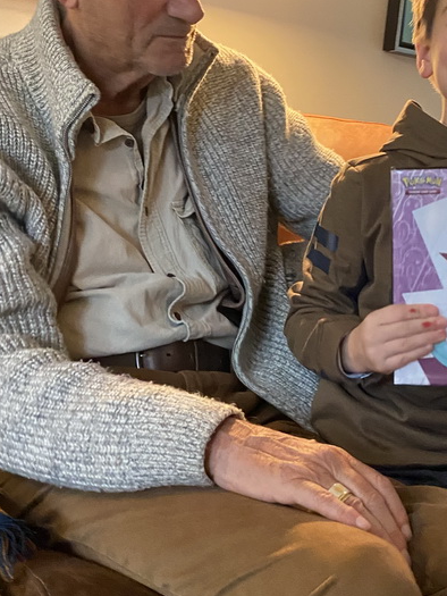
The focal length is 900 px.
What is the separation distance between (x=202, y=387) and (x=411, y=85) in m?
1.45

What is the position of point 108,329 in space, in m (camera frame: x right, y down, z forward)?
(-0.14, 0.04, 1.12)

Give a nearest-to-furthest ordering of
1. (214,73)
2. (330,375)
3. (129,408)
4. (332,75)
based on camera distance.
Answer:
(129,408), (330,375), (214,73), (332,75)

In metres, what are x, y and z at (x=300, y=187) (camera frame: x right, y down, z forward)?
(0.12, -0.17, 1.40)

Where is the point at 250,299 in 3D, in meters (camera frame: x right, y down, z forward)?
(0.04, 0.00, 1.22)

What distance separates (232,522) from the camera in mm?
817

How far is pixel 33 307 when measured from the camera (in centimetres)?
99

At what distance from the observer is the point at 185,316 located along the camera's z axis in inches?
46.4

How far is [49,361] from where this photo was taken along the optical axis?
938 millimetres

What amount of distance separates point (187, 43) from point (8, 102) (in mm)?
269

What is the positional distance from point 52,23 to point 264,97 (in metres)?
0.38

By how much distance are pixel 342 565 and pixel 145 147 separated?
671mm

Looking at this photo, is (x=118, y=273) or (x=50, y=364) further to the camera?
(x=118, y=273)

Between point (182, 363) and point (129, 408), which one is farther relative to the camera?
point (182, 363)

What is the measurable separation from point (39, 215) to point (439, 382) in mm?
497

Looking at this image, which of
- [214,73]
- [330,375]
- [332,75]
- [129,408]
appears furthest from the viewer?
[332,75]

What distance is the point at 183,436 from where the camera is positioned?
86 cm

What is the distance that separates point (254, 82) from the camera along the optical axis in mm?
1392

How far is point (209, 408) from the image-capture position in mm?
884

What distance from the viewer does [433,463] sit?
103 cm

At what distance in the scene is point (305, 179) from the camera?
4.59 feet

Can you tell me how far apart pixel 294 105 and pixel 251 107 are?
819 mm

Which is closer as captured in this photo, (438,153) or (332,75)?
(438,153)
